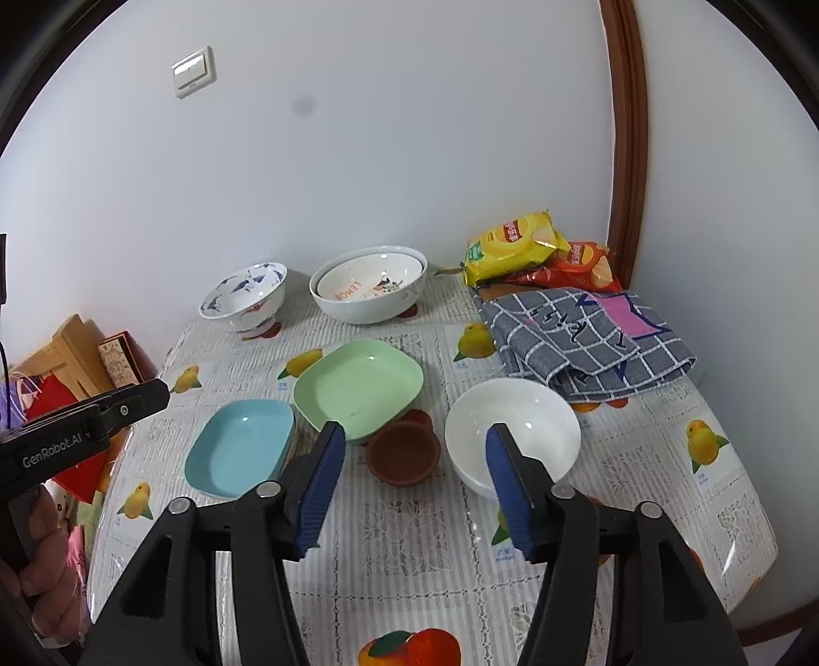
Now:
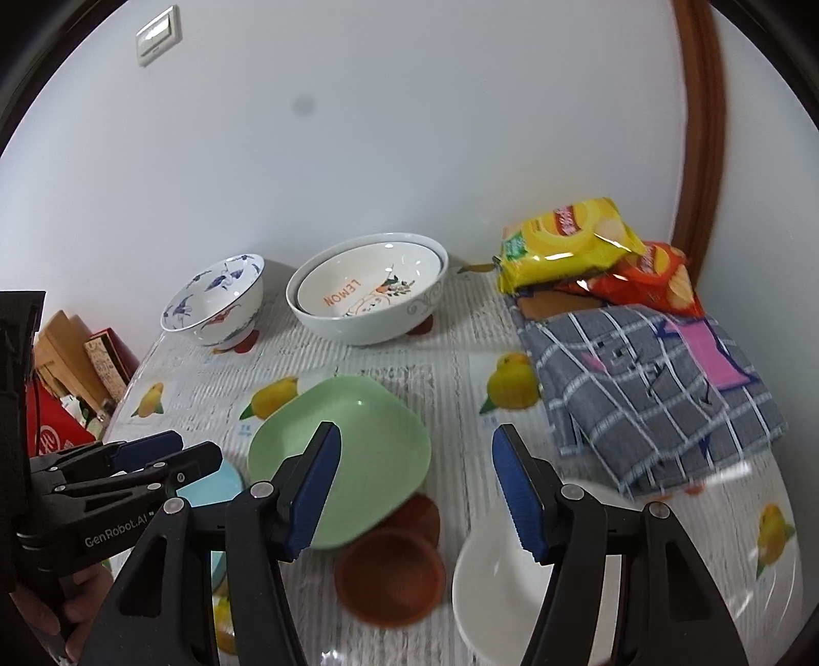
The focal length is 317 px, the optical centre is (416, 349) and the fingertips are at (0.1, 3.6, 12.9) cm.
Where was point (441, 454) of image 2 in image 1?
[429, 385]
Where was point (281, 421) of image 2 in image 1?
[314, 375]
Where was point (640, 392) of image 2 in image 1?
[565, 339]
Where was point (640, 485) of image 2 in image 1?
[563, 387]
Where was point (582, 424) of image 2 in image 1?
[520, 353]
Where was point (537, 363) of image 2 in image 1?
[490, 326]
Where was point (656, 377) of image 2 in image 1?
[578, 330]
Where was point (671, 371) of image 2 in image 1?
[591, 326]
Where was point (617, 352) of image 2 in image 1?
[547, 315]
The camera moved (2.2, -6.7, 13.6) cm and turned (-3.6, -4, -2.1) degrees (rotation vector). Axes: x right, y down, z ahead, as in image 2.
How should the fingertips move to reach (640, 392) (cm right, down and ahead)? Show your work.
Same point in image 1: (565, 339)
Lens distortion: too large to triangulate
Estimated depth ≈ 22.7 cm
Right of the camera ≈ 19.9 cm
Down from the camera ≈ 3.8 cm
Offset = (right, down, depth) - fingertips = (19.9, 3.8, 22.7) - (0.1, 3.6, 12.9) = (19.8, 0.2, 9.8) cm
Between the fingers? no
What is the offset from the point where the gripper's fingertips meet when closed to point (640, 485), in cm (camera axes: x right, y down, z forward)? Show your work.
Same point in image 1: (563, 387)
Lens distortion: too large to triangulate
Estimated depth ≈ 17.8 cm
Right of the camera ≈ 17.0 cm
Down from the camera ≈ 10.3 cm
Offset = (right, down, depth) - fingertips = (17.0, 10.3, 17.8) - (0.1, 3.6, 12.9) = (16.9, 6.7, 4.9) cm
Between the fingers? no
